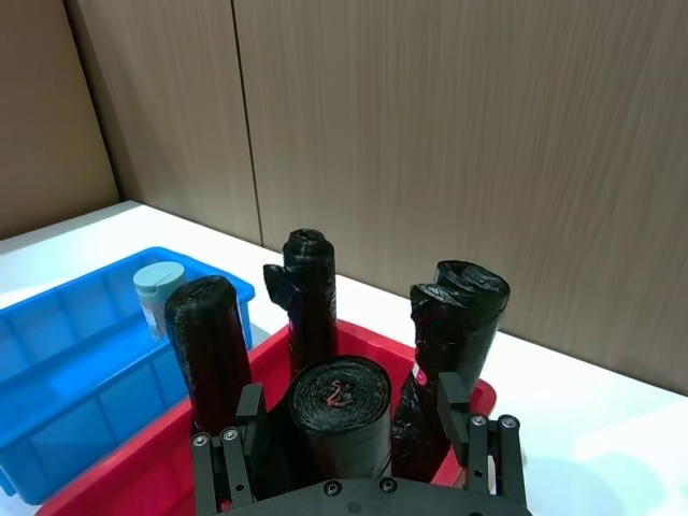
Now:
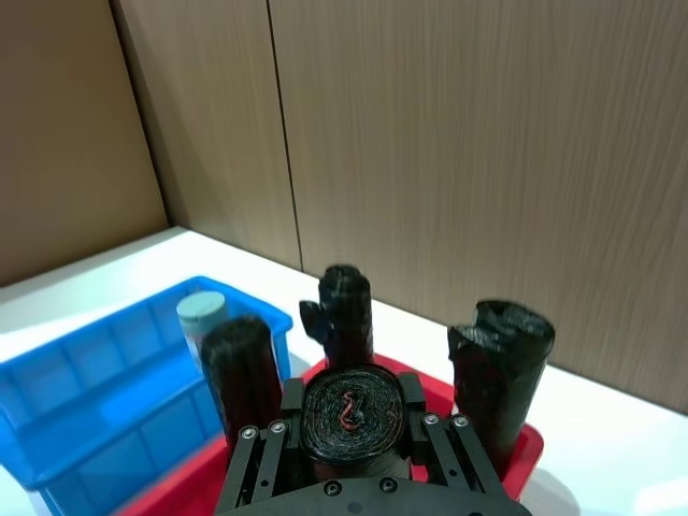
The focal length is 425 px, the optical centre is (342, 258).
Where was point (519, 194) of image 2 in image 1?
[477, 166]
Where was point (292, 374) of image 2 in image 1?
[254, 344]
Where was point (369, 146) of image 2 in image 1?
[332, 118]
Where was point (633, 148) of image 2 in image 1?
[582, 124]
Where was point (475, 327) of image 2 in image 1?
[436, 285]
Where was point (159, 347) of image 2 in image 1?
[114, 319]
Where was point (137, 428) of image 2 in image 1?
[94, 396]
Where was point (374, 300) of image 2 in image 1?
[337, 271]
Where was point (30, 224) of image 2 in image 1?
out of view
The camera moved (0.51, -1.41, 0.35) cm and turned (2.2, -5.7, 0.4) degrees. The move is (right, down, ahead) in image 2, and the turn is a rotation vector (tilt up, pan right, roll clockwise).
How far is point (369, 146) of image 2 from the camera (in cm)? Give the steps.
Same point in image 1: (332, 118)
Lens distortion: small
With the camera's turn undone = (332, 118) rotated by (-2.2, 5.7, -0.4) degrees = (373, 135)
Parallax in y = 135 − 146 = -11 px
Pixels from centre = 135 − 258 = -123 px
Depth = (focal length × move down − pixels from centre × move ahead) ÷ parallax = (425 × (-1.41) − (-123) × 0.35) ÷ (-11) = (-599.25 − (-43.05)) ÷ (-11) = -556.2 ÷ (-11) = 50.6 cm
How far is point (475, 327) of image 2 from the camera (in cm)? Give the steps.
Same point in image 1: (436, 285)
Lens distortion: small
With the camera's turn undone = (436, 285) rotated by (-2.2, 5.7, -0.4) degrees = (482, 302)
Parallax in y = 302 − 327 = -25 px
Pixels from centre = 302 − 258 = 44 px
Depth = (focal length × move down − pixels from centre × move ahead) ÷ parallax = (425 × (-1.41) − 44 × 0.35) ÷ (-25) = (-599.25 − 15.4) ÷ (-25) = -614.65 ÷ (-25) = 24.6 cm
